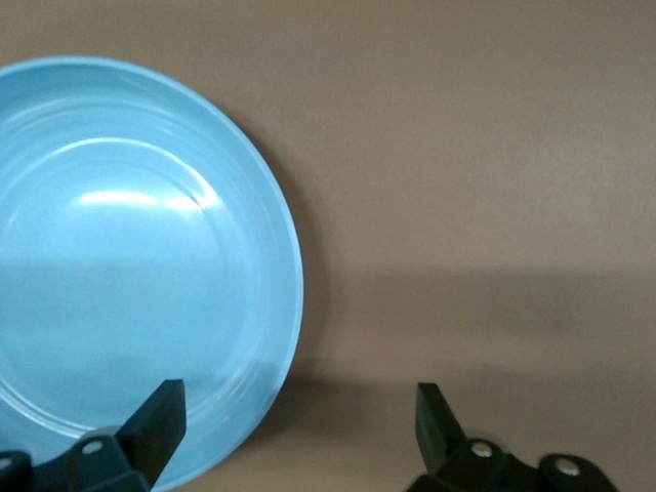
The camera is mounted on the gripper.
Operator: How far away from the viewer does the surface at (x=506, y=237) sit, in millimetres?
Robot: It's roughly 191 mm from the lens.
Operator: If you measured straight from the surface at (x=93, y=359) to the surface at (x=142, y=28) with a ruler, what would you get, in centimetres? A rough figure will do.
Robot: ~16 cm
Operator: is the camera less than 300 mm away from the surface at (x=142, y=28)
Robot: Yes.
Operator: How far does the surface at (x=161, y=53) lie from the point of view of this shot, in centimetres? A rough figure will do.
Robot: Close to 19 cm.
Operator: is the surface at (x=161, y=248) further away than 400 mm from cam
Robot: No.
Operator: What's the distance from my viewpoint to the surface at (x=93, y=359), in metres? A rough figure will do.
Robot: Depth: 0.19 m.
